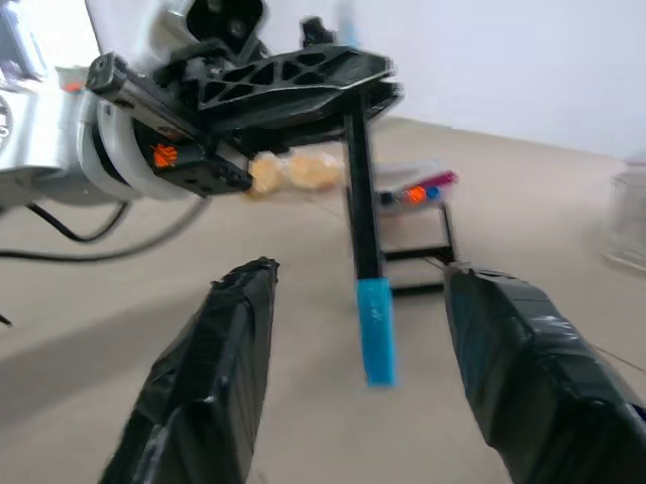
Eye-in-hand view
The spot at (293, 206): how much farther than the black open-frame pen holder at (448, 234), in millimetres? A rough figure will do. Behind the black open-frame pen holder at (448, 234), at a greater camera distance, sits the spot at (293, 206), by 163 millimetres.
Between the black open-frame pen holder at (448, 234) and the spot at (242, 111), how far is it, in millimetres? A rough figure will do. The distance from the spot at (242, 111) to the black open-frame pen holder at (448, 234) is 226 millimetres.
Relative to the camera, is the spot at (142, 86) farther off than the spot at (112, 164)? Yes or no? No
